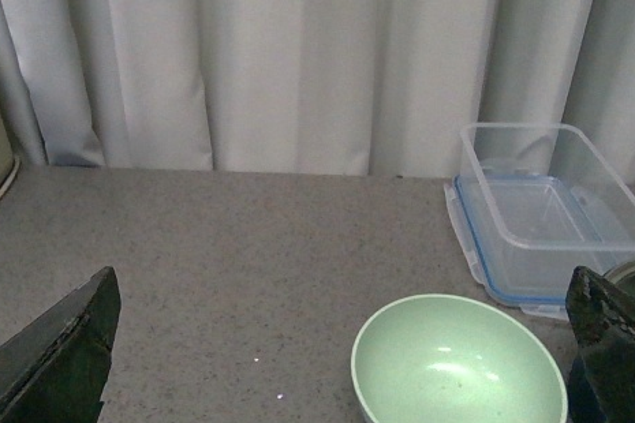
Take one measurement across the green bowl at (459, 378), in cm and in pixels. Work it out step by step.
True span ~ 13.6 cm
Edges: (354, 386), (564, 386)
Span in the image = 564 - 354 = 210 px
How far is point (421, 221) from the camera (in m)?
0.58
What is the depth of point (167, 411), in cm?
39.1
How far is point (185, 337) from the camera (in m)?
0.45
